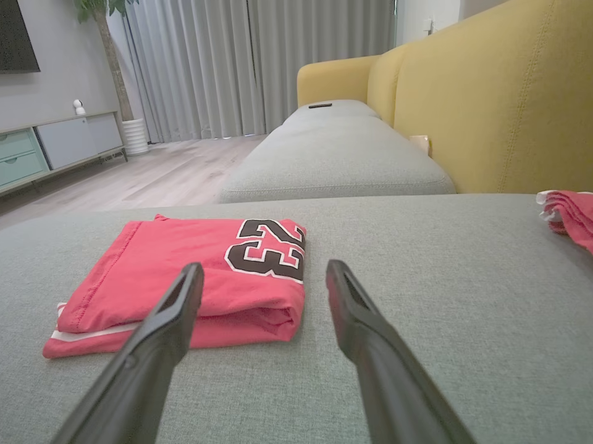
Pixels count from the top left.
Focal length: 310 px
1. how far away is the spot at pixel <443, 98> from the garment at <153, 266>
I need it in centimetres. Spell it out.
Eighty-nine centimetres
2. I want to know how far the garment at <153, 266> is from the camera. I need it in centimetres. Spell it out.
Twenty-six centimetres
3. Which is closer: the spot at pixel <483, 391>, the spot at pixel <406, 22>?
The spot at pixel <483, 391>
4. Which is the far one, the spot at pixel <200, 342> or the spot at pixel <210, 159>?
The spot at pixel <210, 159>
5. is the spot at pixel <274, 205> closer than 30 centimetres to the camera
Yes or no?
No
6. Could you check if the spot at pixel <144, 109> is closer to the camera than 900 centimetres? Yes or no?
Yes
